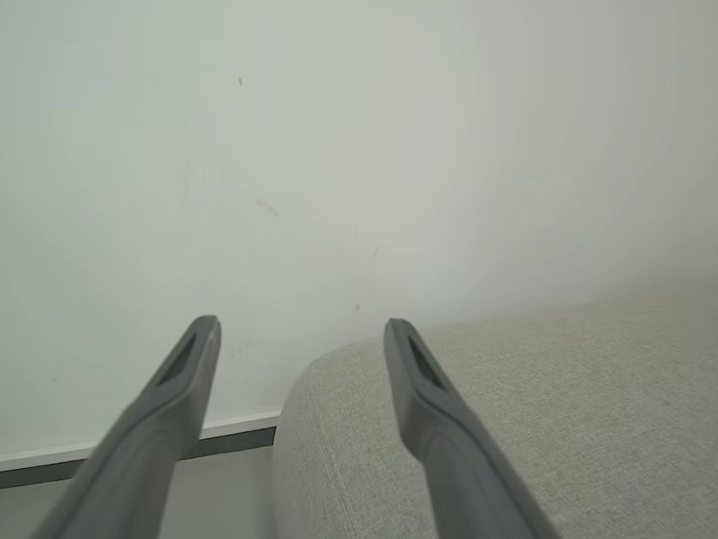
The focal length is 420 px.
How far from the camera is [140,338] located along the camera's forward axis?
0.607 m

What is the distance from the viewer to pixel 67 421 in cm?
61.6

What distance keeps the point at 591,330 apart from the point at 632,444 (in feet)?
0.495

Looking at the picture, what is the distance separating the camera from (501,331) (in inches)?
16.90

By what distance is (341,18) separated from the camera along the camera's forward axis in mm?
548

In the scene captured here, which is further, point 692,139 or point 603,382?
point 692,139

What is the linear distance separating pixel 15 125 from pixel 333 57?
1.328 ft

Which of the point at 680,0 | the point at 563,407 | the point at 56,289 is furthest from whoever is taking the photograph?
the point at 680,0

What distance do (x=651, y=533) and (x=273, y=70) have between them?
57.4cm

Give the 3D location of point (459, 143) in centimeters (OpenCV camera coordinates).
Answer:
(14.6, -18.7, 65.8)

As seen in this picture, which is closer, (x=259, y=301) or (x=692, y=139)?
(x=259, y=301)

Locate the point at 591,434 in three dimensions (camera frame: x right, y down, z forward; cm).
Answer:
(15.6, 11.2, 29.2)

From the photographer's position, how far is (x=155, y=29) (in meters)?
0.486

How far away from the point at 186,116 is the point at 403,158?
0.307 m

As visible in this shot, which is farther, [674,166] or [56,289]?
[674,166]

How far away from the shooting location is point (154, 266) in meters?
0.578

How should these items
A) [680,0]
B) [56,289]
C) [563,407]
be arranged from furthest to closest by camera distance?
[680,0] > [56,289] > [563,407]

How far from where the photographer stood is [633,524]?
0.230m

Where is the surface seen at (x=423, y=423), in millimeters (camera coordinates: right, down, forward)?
(12, 30, 81)

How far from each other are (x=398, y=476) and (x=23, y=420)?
2.157 ft

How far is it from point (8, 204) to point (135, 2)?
0.297 m

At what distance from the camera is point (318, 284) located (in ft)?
2.198

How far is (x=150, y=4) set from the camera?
1.562ft
